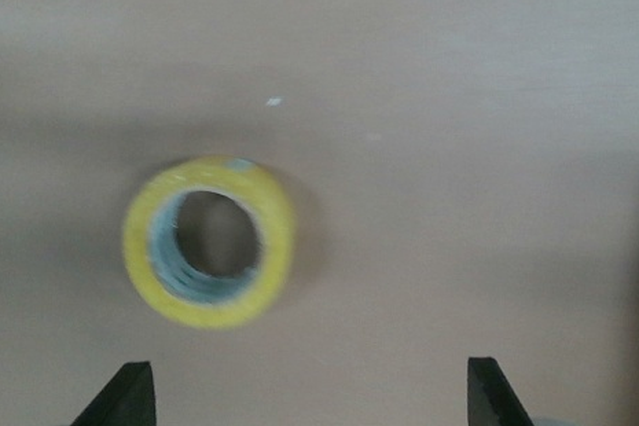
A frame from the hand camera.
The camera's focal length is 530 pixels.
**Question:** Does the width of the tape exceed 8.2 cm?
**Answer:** yes

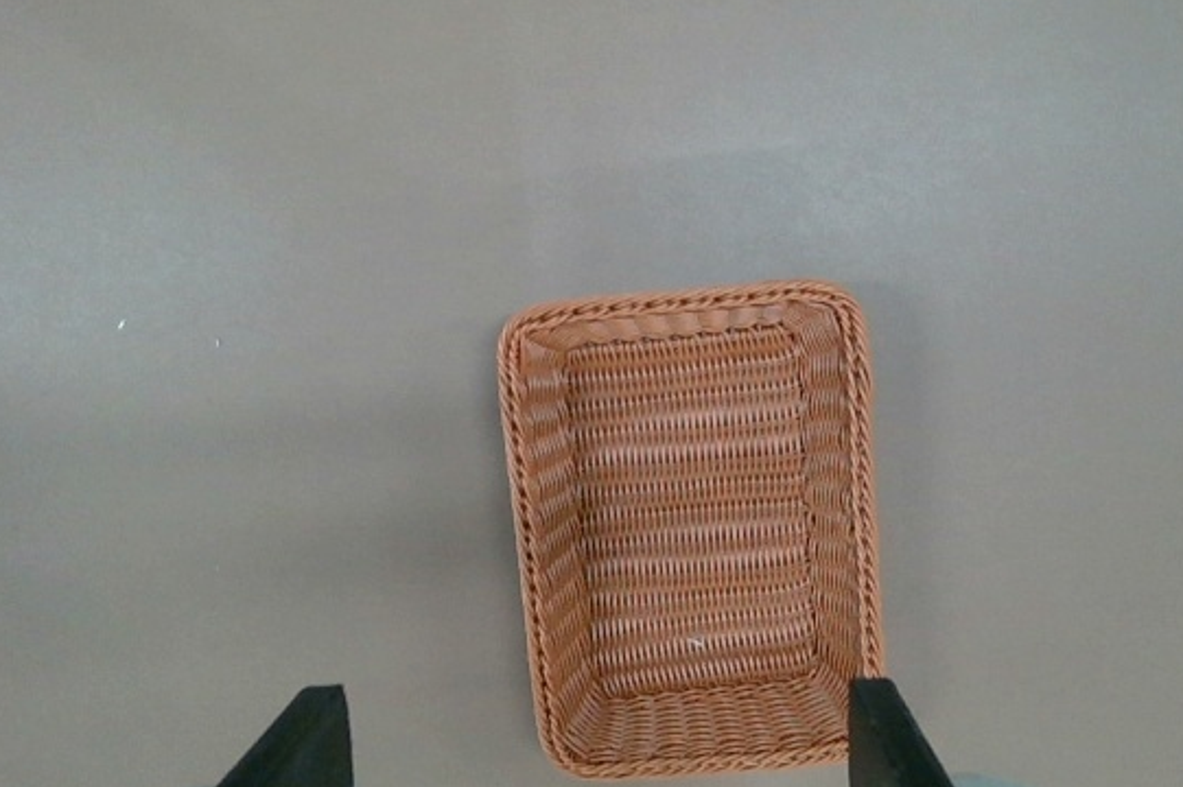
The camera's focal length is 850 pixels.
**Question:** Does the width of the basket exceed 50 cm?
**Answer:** no

